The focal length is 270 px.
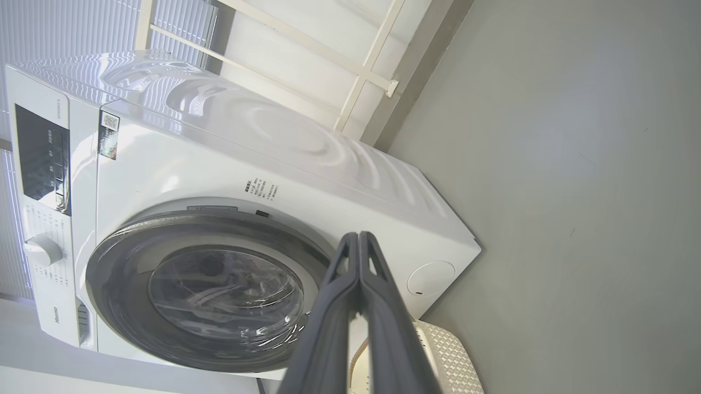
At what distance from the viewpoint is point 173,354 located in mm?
454

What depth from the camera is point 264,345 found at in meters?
0.49

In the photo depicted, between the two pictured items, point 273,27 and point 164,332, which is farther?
point 273,27

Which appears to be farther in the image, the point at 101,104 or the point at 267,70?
the point at 267,70

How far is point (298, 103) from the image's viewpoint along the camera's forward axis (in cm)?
101.4

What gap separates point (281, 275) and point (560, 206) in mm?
436

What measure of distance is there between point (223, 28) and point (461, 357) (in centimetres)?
108.1

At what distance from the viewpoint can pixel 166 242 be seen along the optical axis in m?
0.35

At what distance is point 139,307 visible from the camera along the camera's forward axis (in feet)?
1.33

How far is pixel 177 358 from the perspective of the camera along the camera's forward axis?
46.3 cm

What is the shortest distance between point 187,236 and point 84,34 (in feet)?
3.03

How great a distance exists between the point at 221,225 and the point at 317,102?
2.590 ft

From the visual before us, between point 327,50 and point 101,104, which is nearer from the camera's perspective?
point 101,104

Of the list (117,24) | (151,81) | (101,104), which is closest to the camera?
(101,104)

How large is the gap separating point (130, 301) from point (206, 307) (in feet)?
0.36

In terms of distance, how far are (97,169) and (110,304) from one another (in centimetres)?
20.5

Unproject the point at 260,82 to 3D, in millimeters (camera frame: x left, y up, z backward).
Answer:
(317, 402, -958)

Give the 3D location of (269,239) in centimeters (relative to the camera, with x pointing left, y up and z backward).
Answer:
(10.7, -6.0, -35.8)

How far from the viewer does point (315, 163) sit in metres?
0.43

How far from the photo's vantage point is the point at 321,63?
970 millimetres

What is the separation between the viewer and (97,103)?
11.76 inches

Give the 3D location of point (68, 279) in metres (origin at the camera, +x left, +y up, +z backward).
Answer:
(0.437, -0.132, -0.396)

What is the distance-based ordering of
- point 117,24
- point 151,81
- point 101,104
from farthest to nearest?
point 117,24
point 151,81
point 101,104
